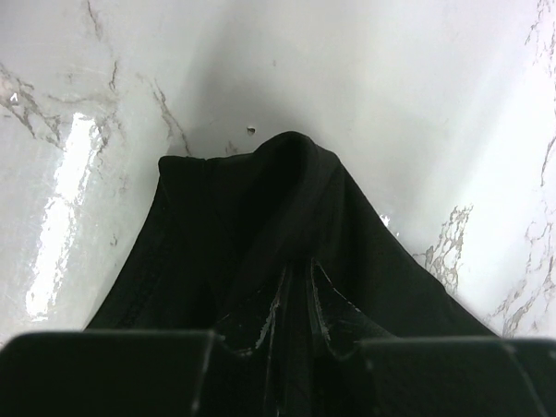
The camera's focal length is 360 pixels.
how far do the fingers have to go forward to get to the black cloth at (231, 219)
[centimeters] 0.8 cm.
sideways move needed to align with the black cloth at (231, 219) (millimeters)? 25 mm to the left.
